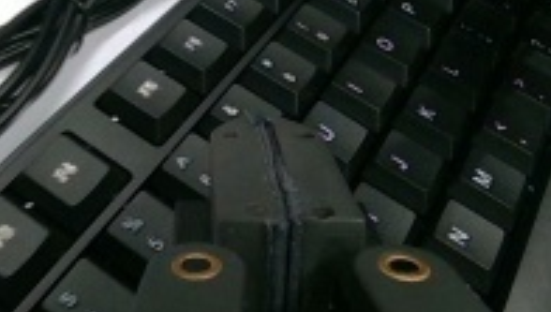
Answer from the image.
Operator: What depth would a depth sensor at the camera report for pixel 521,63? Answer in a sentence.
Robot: It's 18.1 centimeters away.
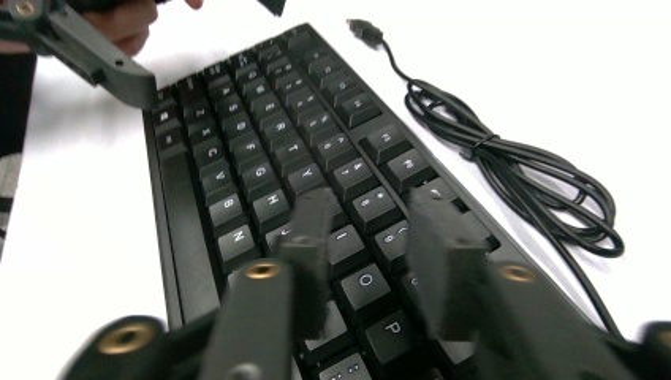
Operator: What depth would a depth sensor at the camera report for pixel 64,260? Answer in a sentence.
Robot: It's 17.9 centimeters away.
